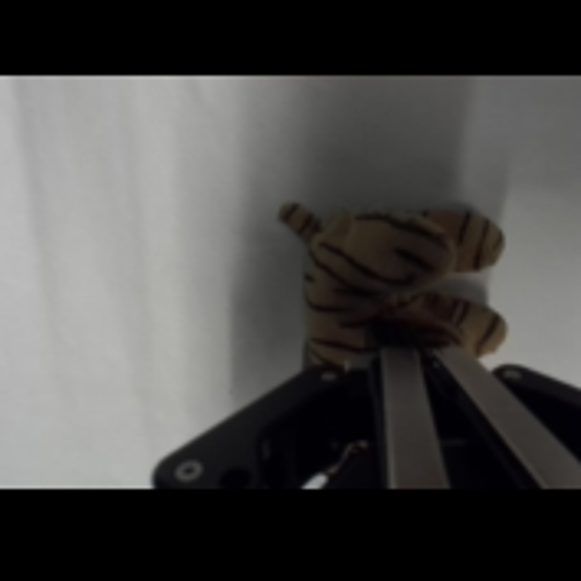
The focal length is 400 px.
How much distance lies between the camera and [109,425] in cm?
24.8

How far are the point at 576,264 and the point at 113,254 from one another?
0.243 m

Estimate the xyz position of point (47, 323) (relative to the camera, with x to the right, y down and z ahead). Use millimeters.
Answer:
(-135, 18, 230)

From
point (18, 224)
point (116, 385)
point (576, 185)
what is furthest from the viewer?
point (116, 385)

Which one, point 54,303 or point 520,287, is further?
point 54,303

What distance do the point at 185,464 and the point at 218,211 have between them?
0.472ft

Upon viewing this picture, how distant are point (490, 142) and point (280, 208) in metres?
0.107

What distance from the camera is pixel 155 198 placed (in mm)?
205

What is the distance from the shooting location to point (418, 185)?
0.636 feet

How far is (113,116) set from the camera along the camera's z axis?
0.195 m

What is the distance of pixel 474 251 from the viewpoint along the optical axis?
18.4 cm

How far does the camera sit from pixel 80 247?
0.215 meters

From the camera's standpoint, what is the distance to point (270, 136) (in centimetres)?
19.2

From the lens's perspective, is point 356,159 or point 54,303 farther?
point 54,303

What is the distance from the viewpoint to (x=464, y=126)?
18.4 centimetres

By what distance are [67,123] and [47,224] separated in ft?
0.173

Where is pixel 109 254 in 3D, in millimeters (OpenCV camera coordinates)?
(-95, -19, 215)

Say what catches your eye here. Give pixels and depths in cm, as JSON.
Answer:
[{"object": "small tan-and-brown striped plush tiger", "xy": [392, 283], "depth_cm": 14.6}]
